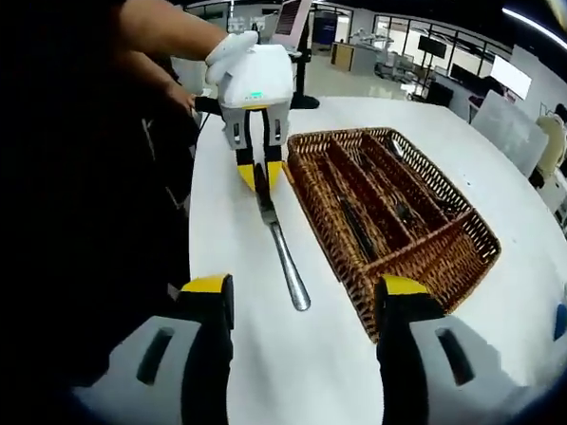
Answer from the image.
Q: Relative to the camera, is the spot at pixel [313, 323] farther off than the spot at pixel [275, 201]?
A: no
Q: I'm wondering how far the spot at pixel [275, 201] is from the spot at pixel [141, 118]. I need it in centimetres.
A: 48.4 centimeters
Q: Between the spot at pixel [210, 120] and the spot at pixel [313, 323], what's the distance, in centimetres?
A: 52.8 centimeters
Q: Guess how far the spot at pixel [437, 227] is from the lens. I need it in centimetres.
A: 24.1 centimeters
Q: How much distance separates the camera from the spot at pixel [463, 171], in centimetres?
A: 36.6 centimeters
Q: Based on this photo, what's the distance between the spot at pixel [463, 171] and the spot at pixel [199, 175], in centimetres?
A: 63.4 centimeters
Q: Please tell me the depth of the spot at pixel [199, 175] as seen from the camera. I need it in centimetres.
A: 34.4 centimeters
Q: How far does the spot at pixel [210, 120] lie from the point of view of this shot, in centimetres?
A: 48.9 centimeters
